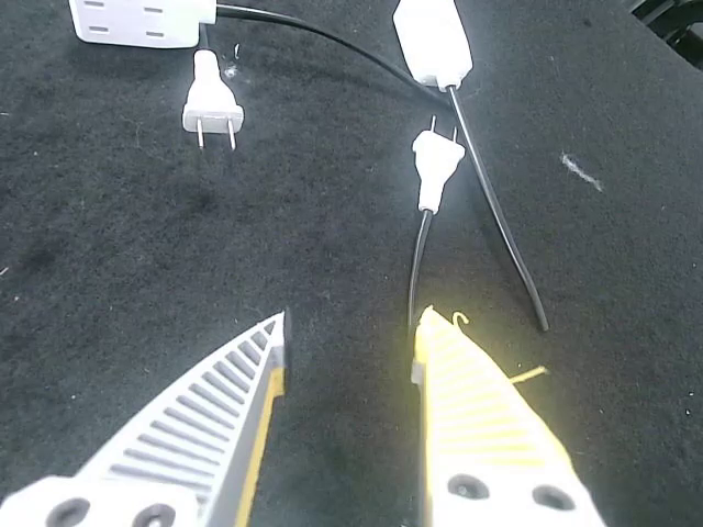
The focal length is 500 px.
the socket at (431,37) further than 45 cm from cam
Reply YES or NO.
NO
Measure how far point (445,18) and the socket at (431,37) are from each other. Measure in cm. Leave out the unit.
1.6
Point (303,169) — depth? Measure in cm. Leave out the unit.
21.7
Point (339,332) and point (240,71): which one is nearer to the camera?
point (339,332)
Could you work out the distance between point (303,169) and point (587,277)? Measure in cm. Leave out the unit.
14.9
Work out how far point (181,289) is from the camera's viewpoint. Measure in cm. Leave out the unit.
18.0
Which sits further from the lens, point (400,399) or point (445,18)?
point (445,18)
